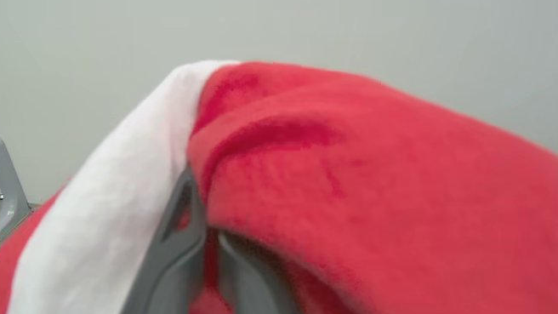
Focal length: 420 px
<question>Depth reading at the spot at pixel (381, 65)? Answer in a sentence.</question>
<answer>The spot at pixel (381, 65) sits about 56.1 centimetres away.</answer>
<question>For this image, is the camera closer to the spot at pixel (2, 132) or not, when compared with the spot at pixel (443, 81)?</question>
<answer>no</answer>
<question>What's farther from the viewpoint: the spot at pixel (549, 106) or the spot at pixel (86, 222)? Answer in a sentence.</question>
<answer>The spot at pixel (549, 106) is farther.</answer>
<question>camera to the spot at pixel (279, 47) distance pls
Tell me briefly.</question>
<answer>Depth: 56.6 centimetres.</answer>
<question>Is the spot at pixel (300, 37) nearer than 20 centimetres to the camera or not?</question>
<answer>no</answer>
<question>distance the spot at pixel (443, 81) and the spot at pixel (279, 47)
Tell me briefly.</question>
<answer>approx 21.4 centimetres</answer>
